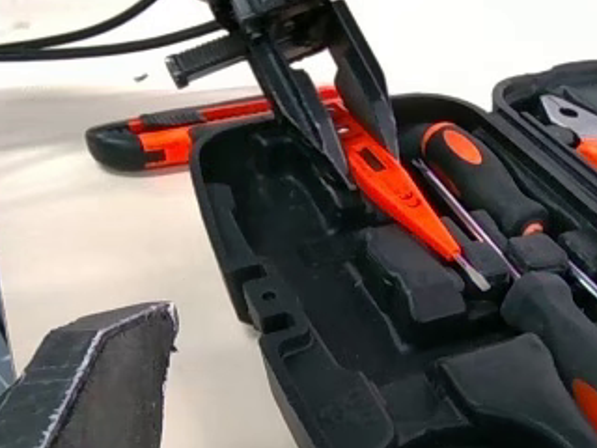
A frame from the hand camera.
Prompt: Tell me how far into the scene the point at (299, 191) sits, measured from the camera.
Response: About 12.8 inches

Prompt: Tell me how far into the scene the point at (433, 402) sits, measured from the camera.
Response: About 8.3 inches

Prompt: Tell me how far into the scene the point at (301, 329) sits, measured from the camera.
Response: About 8.7 inches

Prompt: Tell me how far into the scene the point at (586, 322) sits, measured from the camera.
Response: About 8.9 inches

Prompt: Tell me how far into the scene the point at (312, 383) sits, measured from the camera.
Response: About 8.2 inches

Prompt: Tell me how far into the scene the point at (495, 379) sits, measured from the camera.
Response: About 8.2 inches

